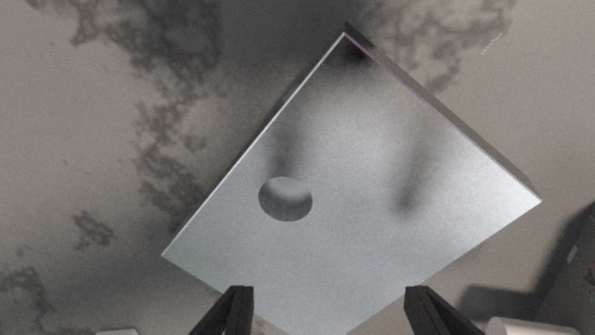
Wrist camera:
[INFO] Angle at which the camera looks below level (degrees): 58
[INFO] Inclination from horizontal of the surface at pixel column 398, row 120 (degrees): 0
